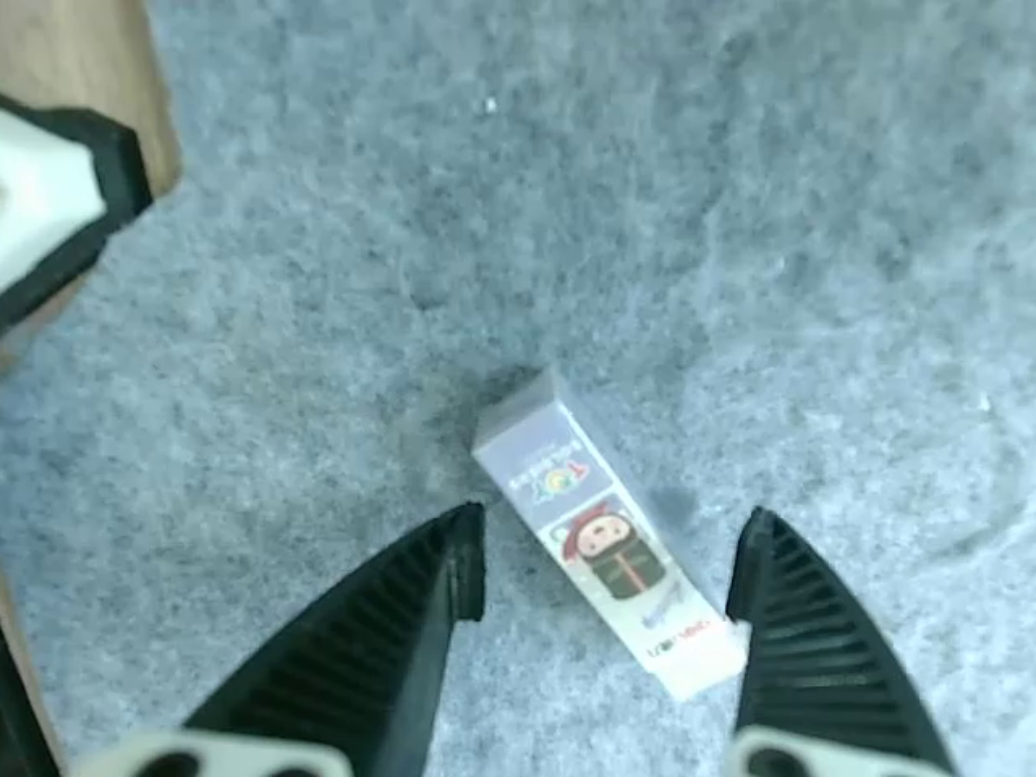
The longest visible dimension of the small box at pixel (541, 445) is 0.060m.
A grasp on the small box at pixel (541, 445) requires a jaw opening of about 0.016m.
